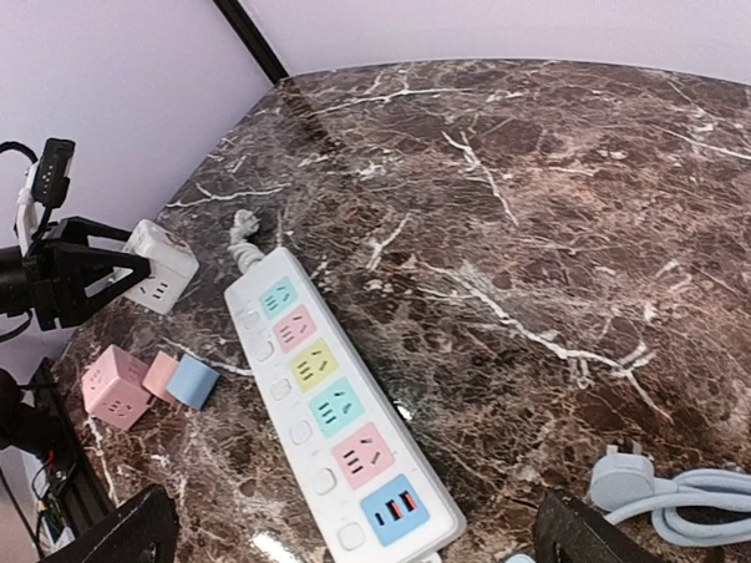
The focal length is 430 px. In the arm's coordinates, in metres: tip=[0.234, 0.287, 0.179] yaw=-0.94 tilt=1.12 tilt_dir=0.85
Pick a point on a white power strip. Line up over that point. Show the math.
White power strip: pixel (385, 513)
Spot straight below the gripper: (477, 540)
Offset right in the picture ~ -0.048 m
Offset up in the picture ~ 0.020 m
Picture right, in the arm's axes = (cos(yaw), sin(yaw)) = (cos(-0.94), sin(-0.94)) = (0.590, -0.808)
Picture up, in the arm's axes = (-sin(yaw), cos(yaw)) = (0.808, 0.590)
Move = offset right * picture right + offset up * picture up = -0.048 * (0.590, -0.808) + 0.020 * (0.808, 0.590) = (-0.012, 0.051) m
New position = tip + move = (0.234, 0.287) + (-0.012, 0.051) = (0.222, 0.338) m
Length of the move = sqrt((-0.012)**2 + 0.051**2) = 0.052 m
Lined up before the move (within 0.02 m)? 0.052 >= 0.02, so no
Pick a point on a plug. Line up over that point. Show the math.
Plug: pixel (623, 478)
Spot straight below the gripper: (477, 540)
Offset right in the picture ~ 0.088 m
Offset up in the picture ~ 0.017 m
Picture right, in the arm's axes = (cos(yaw), sin(yaw)) = (cos(-0.94), sin(-0.94)) = (0.590, -0.808)
Picture up, in the arm's axes = (-sin(yaw), cos(yaw)) = (0.808, 0.590)
Move = offset right * picture right + offset up * picture up = 0.088 * (0.590, -0.808) + 0.017 * (0.808, 0.590) = (0.066, -0.061) m
New position = tip + move = (0.234, 0.287) + (0.066, -0.061) = (0.300, 0.226) m
Length of the move = sqrt(0.066**2 + (-0.061)**2) = 0.090 m
Lined up before the move (within 0.02 m)? 0.090 >= 0.02, so no
